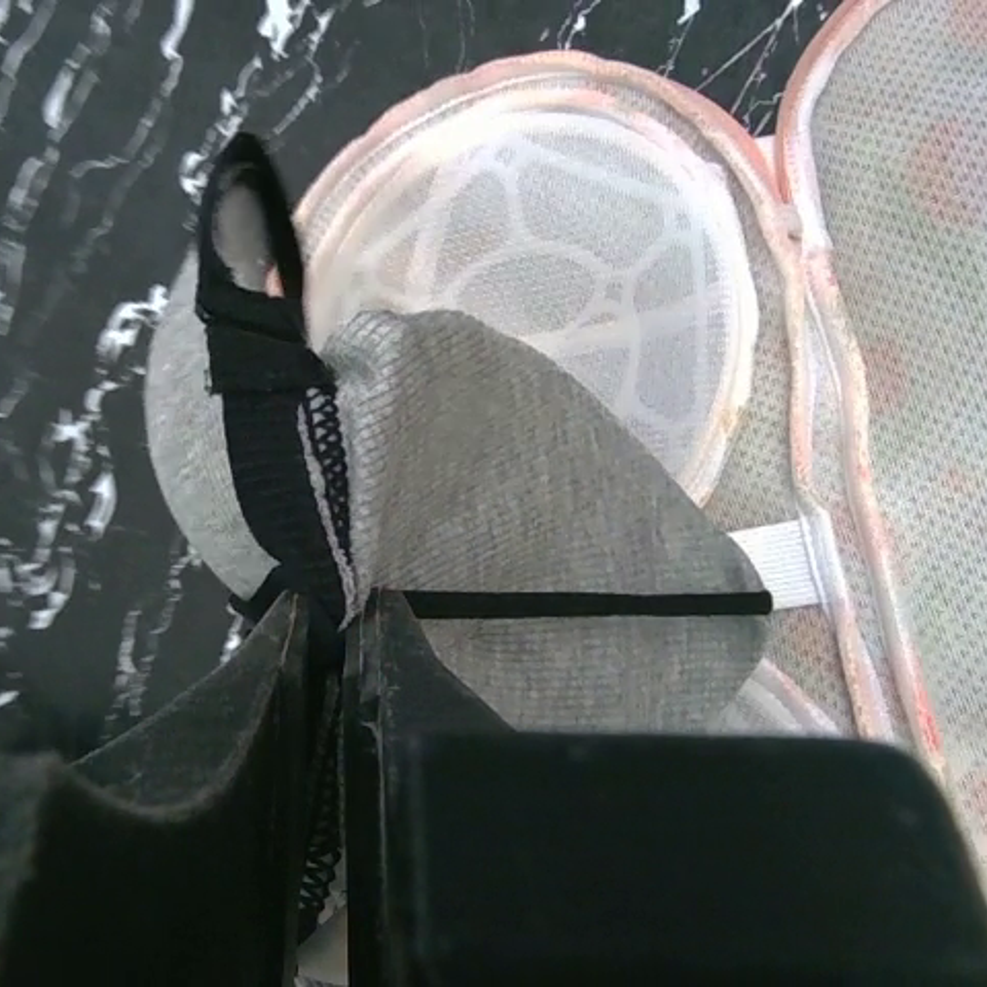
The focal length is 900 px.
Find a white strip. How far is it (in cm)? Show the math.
Position in the image: (774, 545)
Opposite edges: (765, 526), (787, 608)
Size in pixels = sqrt((787 - 765)^2 + (608 - 526)^2) = 85 px
Real size ≈ 2.2 cm
Depth = focal length * real size / size in pixels = 900 * 2.2 / 85 = 23.3 cm
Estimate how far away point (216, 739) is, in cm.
8.1
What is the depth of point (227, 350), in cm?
13.7
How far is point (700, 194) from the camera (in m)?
0.244
